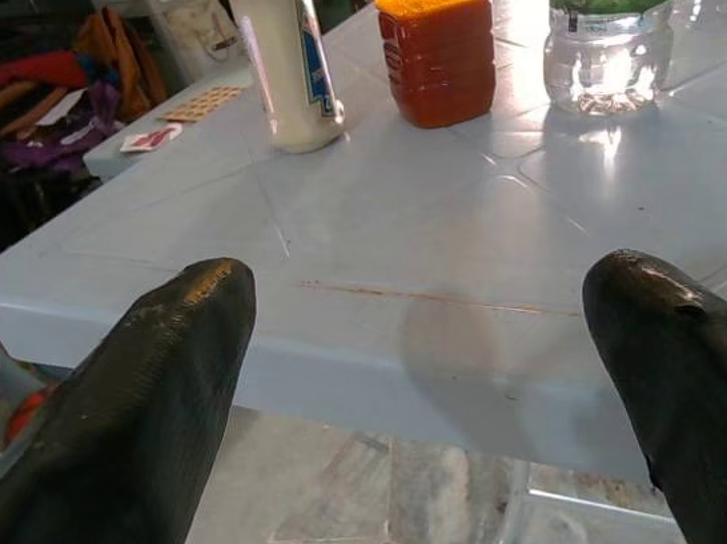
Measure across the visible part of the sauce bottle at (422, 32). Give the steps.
Physical size ≈ 5.8 cm
Opposite edges: (381, 35), (490, 29)
Apparent size = sqrt((490 - 381)^2 + (35 - 29)^2) = 109 px
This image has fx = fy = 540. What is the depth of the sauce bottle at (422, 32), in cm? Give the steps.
Distance from the camera = focal length * physical size / apparent size = 540 * 5.8 / 109 = 28.7 cm
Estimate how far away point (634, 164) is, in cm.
24.1
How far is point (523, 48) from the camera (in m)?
0.398
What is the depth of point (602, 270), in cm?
9.4
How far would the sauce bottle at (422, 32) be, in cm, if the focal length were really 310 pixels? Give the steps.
Distance from the camera = focal length * physical size / apparent size = 310 * 5.8 / 109 = 16.5 cm
